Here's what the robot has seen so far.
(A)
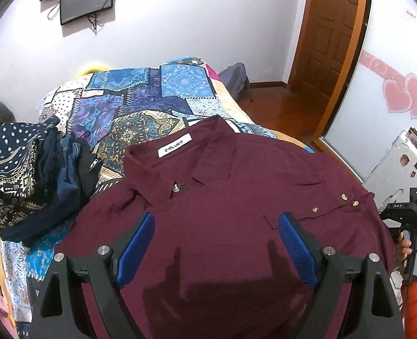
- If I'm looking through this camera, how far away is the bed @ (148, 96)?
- I'd estimate 52.8 centimetres.
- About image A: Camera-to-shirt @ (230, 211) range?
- I'd estimate 20.6 centimetres.
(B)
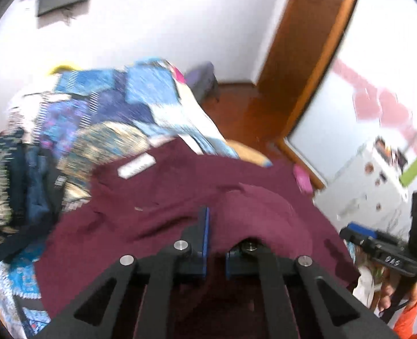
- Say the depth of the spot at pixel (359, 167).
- Roughly 58.8 centimetres from the viewpoint.
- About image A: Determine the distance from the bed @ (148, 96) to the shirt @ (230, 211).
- I'd say 49.1 centimetres.
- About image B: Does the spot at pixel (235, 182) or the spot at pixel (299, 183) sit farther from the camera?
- Farther: the spot at pixel (299, 183)
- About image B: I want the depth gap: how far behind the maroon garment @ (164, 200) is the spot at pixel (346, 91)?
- The gap is 49.2 centimetres.
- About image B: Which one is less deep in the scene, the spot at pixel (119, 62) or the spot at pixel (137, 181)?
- The spot at pixel (137, 181) is in front.
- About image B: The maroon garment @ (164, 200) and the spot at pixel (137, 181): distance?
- It comes to 6.2 centimetres.
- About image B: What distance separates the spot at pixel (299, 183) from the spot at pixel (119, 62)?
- roughly 163.2 centimetres
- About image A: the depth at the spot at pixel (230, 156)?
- Somewhere near 27.0 centimetres.
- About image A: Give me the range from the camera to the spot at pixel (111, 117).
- I'd estimate 37.4 centimetres.
